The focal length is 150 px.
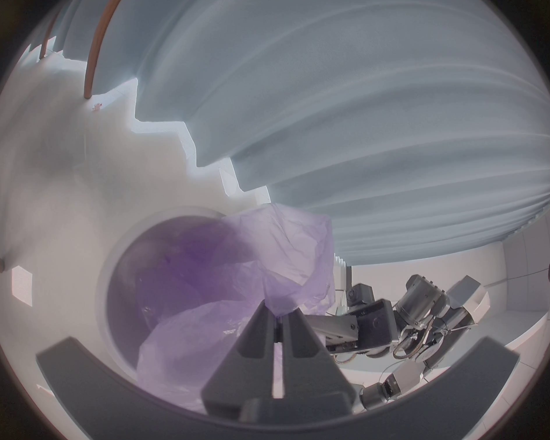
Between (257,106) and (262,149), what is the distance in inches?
6.71

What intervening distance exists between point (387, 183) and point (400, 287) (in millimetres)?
2035

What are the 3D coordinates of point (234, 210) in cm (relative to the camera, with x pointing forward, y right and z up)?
(53.1, -14.7, 3.5)

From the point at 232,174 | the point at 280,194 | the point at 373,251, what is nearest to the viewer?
the point at 232,174

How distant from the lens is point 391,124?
0.245 m

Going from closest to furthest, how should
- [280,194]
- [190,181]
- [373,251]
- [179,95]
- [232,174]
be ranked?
[179,95] < [190,181] < [232,174] < [280,194] < [373,251]

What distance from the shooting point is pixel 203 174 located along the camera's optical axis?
17.03 inches

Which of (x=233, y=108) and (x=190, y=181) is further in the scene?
(x=190, y=181)

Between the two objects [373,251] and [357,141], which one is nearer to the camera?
[357,141]

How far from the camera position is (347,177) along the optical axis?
0.471 metres

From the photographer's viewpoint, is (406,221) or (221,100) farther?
(406,221)

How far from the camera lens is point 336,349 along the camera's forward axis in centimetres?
14.2

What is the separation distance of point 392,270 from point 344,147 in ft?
7.166

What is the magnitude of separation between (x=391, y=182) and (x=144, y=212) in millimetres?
698

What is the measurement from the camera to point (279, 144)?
38.3 centimetres

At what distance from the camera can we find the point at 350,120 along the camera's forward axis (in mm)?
285

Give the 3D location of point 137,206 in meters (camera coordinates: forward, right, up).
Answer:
(0.267, -0.314, 0.032)

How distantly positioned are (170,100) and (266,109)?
0.231m

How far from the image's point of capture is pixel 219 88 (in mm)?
251

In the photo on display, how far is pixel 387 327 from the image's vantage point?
11.3 cm

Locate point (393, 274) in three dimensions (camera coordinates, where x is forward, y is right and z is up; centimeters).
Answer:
(166.7, 162.5, -74.5)

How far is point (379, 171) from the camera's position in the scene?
415 millimetres

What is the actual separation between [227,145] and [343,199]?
0.410 metres
